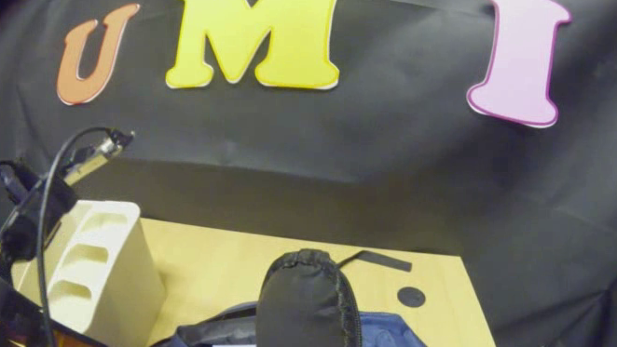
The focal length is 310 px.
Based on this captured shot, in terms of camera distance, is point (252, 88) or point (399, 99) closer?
point (399, 99)

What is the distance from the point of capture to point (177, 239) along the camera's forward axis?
665 millimetres

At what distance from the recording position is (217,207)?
0.674 meters

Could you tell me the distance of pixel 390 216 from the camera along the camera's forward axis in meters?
0.589

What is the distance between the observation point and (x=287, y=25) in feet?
1.608

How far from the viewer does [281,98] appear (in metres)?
0.543

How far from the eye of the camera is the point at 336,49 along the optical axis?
19.16 inches

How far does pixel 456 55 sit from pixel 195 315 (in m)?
0.653

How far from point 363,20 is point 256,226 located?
52.1cm

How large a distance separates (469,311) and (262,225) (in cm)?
47.8

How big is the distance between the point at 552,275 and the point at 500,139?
0.380 m

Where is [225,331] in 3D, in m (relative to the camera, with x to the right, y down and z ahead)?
(-0.125, 0.237, 0.362)

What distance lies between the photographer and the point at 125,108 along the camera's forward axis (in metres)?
0.614

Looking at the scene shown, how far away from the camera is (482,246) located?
0.559 metres

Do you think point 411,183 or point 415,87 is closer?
point 415,87

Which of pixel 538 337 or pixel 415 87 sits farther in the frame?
pixel 538 337

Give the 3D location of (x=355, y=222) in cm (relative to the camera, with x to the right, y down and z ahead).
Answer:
(9.6, 11.2, 61.5)

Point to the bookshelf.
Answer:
[93,280]
